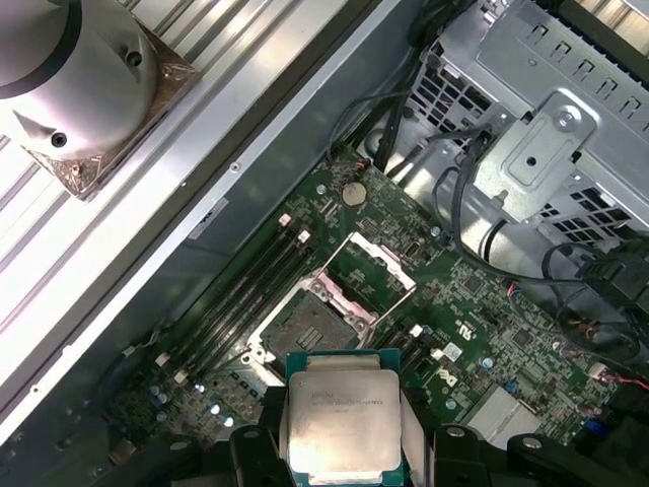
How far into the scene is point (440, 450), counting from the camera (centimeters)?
10.3 centimeters.
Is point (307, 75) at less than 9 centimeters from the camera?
No.
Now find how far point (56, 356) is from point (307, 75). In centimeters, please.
17.7 centimeters.
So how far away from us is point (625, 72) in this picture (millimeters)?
261 millimeters.
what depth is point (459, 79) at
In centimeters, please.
27.0 centimeters.
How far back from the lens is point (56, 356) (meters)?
0.185 meters.
